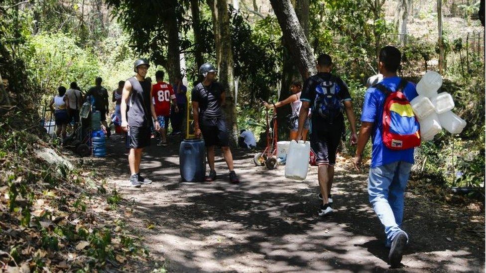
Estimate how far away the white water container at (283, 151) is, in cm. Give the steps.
Endpoints: (286, 140), (281, 159)
Physical span ~ 36.6 cm
Apparent span = sqrt((286 - 281)**2 + (159 - 140)**2) = 20 px
Focal length ~ 620 px
Distance = focal length * physical span / apparent span = 620 * 36.6 / 20 = 1134.6 cm
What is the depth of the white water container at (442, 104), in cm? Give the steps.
Endpoints: (433, 105), (452, 98)
Physical span ~ 19.2 cm
Apparent span = sqrt((452 - 433)**2 + (105 - 98)**2) = 20 px
Distance = focal length * physical span / apparent span = 620 * 19.2 / 20 = 595.2 cm
